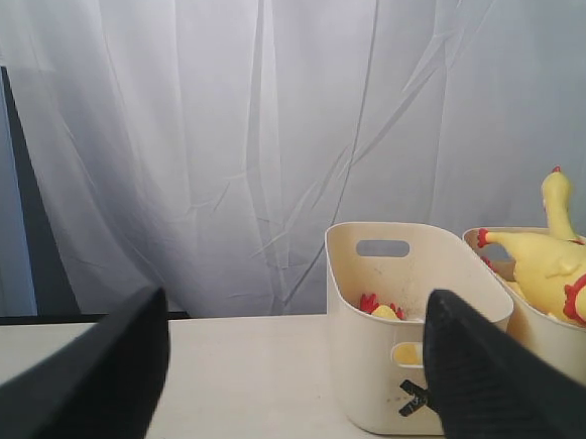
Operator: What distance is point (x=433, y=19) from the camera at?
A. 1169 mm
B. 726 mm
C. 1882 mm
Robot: B
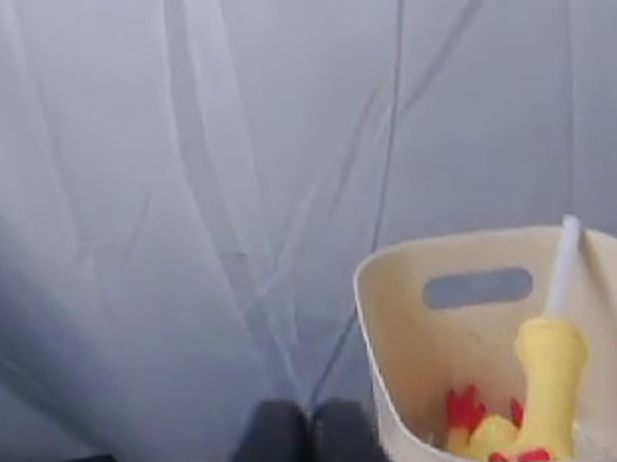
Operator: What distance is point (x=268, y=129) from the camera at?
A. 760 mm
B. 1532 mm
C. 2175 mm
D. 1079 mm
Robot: A
